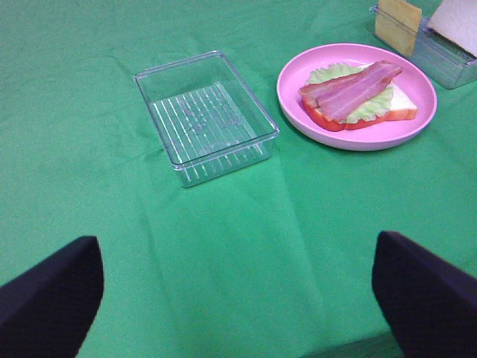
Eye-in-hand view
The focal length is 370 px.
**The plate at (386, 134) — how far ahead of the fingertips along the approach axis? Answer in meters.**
About 0.356 meters.

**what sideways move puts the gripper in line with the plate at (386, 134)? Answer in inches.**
Right: 7.8 inches.

